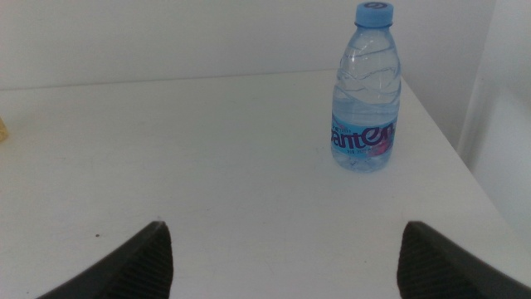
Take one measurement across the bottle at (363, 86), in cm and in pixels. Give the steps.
Actual span ≈ 6.1 cm
Edges: (336, 83), (400, 90)
Span in the image = √((400 − 336)² + (90 − 83)²) = 64 px
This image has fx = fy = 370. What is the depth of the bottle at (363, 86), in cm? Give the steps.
Distance = focal length × actual span ÷ span in the image = 370 × 6.1 ÷ 64 = 35.3 cm
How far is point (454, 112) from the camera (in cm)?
69.1
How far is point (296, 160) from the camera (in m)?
0.43
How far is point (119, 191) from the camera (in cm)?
40.1
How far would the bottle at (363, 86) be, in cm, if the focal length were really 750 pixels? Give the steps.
Distance = focal length × actual span ÷ span in the image = 750 × 6.1 ÷ 64 = 71.5 cm
